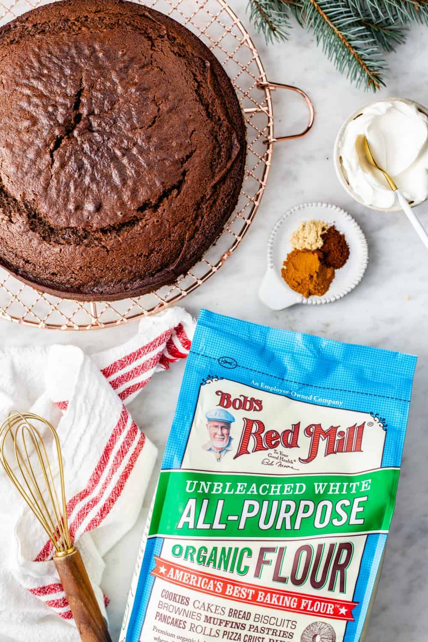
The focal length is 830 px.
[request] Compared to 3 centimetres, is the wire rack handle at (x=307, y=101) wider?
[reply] Yes
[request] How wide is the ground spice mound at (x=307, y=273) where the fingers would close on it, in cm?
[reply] 4.0 centimetres
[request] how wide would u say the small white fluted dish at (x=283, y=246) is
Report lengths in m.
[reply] 0.082 metres
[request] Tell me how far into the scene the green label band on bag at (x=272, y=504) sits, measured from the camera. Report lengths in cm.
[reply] 61.3 centimetres
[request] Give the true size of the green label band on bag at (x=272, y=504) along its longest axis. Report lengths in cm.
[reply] 17.3 centimetres
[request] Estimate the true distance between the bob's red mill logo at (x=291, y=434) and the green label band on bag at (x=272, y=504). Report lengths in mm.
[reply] 54 millimetres
